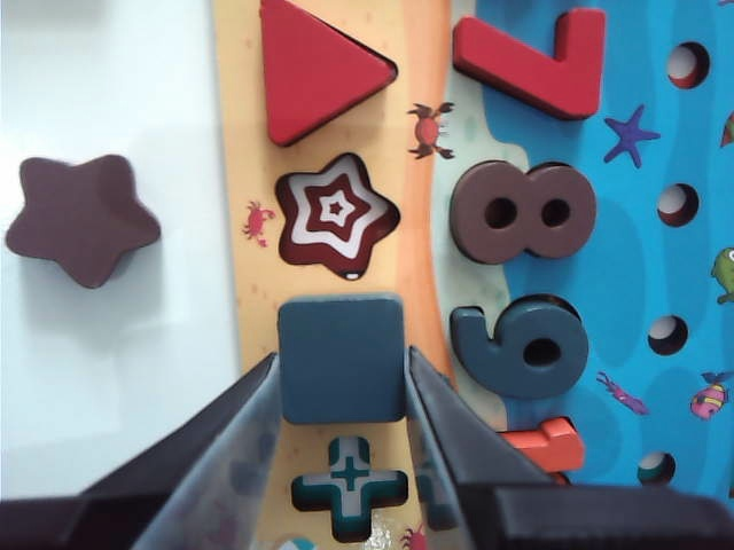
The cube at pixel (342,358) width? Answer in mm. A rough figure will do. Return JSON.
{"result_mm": 32}
